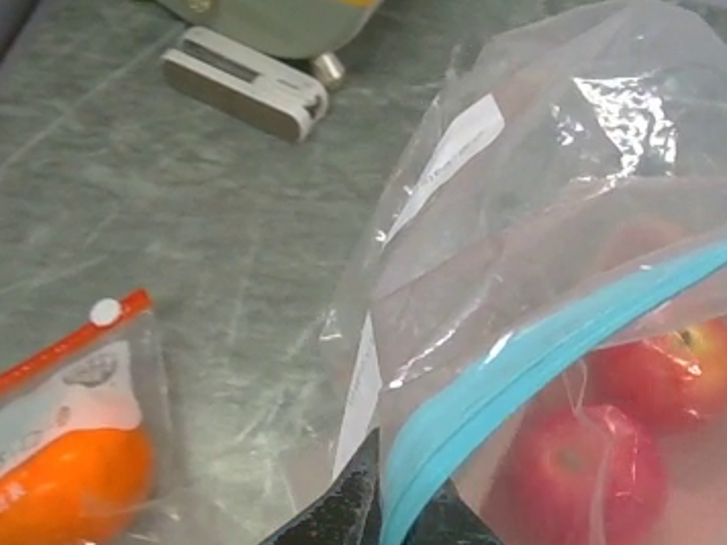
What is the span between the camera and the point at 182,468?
1.376 feet

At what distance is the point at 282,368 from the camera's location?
454mm

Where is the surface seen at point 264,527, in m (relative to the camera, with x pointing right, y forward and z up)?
(-0.051, 0.405, -0.131)

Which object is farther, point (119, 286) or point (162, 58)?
point (162, 58)

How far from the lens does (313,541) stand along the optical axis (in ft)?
0.293

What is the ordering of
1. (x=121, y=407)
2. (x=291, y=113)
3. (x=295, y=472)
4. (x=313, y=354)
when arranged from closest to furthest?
(x=121, y=407)
(x=295, y=472)
(x=313, y=354)
(x=291, y=113)

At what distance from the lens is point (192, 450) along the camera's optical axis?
425 mm

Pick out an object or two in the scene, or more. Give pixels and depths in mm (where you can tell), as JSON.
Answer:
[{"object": "clear zip-top bag", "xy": [603, 145]}, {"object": "orange", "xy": [62, 488], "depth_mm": 335}]

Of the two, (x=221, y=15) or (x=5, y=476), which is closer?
(x=5, y=476)

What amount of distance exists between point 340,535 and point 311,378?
0.363m

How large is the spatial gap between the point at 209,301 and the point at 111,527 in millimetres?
156

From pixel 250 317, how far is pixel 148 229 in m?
0.086

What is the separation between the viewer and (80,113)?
1.777 feet

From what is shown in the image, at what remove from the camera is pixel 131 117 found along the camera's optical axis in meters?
0.543

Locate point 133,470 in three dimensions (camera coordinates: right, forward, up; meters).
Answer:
(-0.103, 0.362, -0.089)

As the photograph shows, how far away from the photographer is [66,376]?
0.380 m

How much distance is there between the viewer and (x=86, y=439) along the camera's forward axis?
34.8 cm

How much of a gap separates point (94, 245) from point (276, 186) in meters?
0.115
